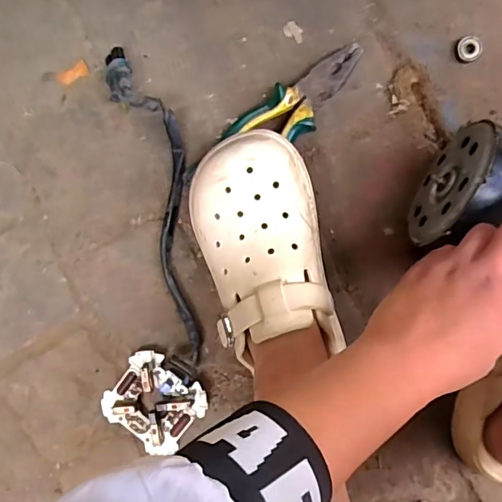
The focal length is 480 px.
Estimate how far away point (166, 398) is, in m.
0.470
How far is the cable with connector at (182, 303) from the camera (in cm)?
44.7
